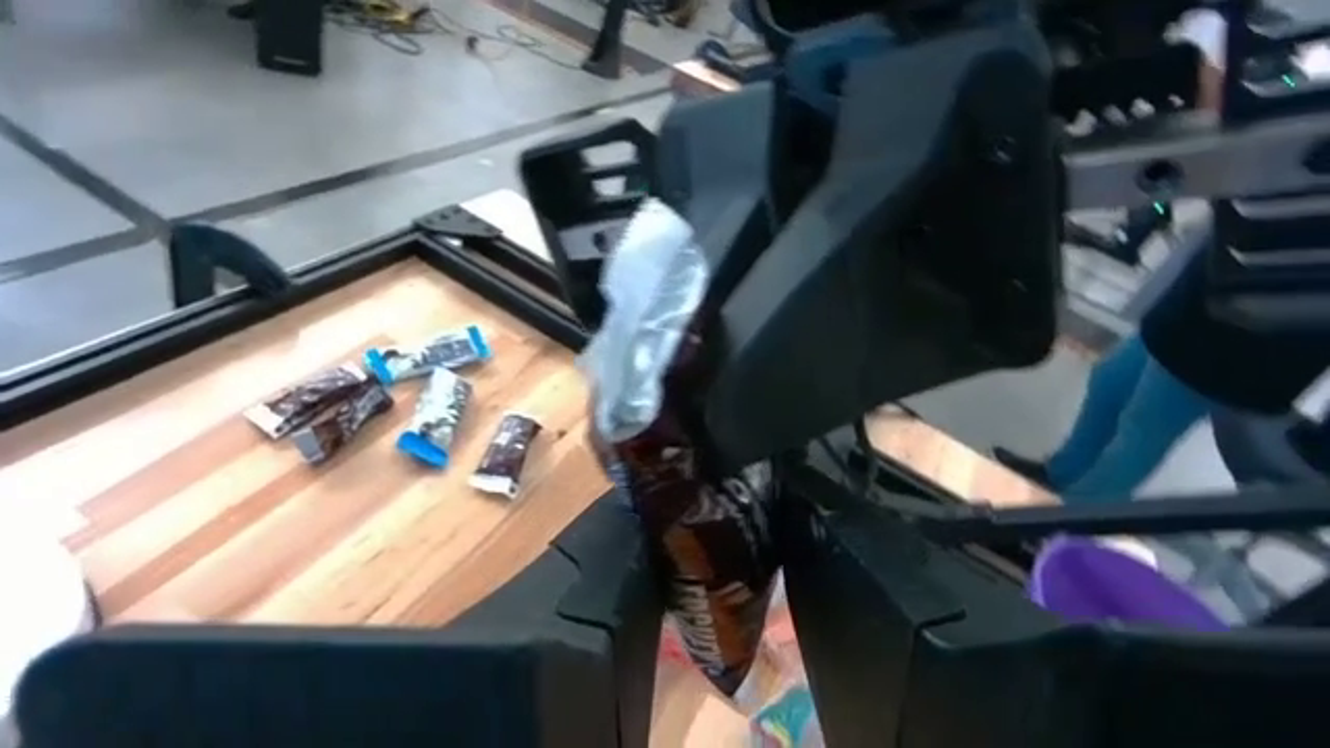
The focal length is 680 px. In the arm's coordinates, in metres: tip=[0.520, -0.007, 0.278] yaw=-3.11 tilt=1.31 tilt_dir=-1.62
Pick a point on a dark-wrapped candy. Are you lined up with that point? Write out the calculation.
Dark-wrapped candy: at (697, 528)
Where the gripper would land if lowered straight down: (731, 497)
Error right in the image ≈ -0.010 m
Error up in the image ≈ -0.019 m
Image right, in the arm's axes = (cos(yaw), sin(yaw)) = (cos(-3.11), sin(-3.11)) = (-1.000, -0.032)
Image up, in the arm's axes = (-sin(yaw), cos(yaw)) = (0.032, -1.000)
Move = error right × image right + error up × image up = -0.010 × (-1.000, -0.032) + (-0.019) × (0.032, -1.000) = (0.009, 0.019) m
Target = tip + move = (0.520, -0.007) + (0.009, 0.019) = (0.529, 0.012) m
Distance to move = √(0.009² + 0.019²) = 0.021 m
Lined up (within 0.02 m)? 0.021 ≥ 0.02, so no
